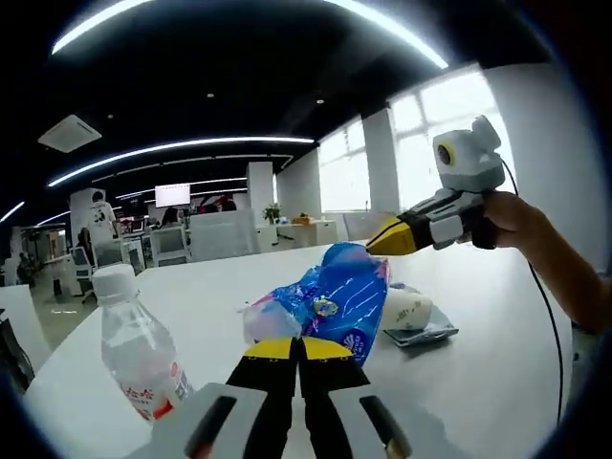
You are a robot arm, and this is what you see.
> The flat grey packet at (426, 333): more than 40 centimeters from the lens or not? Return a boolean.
False
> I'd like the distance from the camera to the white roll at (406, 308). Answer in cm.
It's 24.7 centimeters away.
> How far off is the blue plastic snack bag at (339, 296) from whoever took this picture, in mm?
147 millimeters from the camera.
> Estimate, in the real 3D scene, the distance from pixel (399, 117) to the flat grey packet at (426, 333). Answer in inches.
Looks like 126.5 inches.
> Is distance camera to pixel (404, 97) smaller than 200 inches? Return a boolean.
True
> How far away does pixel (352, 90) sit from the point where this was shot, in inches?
Depth: 96.9 inches.
